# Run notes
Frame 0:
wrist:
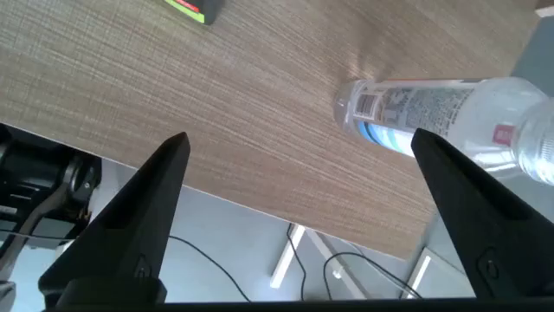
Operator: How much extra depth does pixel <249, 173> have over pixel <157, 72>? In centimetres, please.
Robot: 4.4cm
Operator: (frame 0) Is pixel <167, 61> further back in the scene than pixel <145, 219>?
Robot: Yep
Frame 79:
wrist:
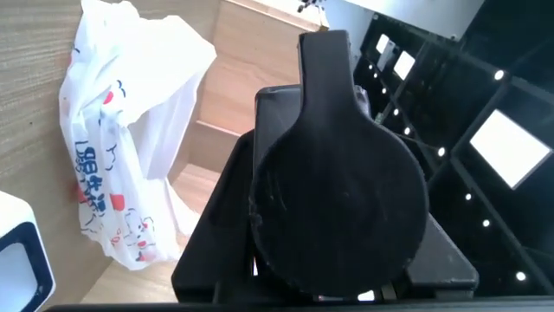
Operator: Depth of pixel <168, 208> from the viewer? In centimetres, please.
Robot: 50.2cm
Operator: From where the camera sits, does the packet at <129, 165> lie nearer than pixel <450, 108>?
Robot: Yep
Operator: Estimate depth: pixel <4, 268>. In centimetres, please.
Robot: 20.8cm
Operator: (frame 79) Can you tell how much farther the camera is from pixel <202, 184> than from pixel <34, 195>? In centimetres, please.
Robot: 50.5cm
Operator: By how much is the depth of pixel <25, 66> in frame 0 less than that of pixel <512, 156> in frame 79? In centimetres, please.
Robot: 204.0cm
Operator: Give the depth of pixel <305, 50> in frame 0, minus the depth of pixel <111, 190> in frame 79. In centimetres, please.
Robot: -4.9cm
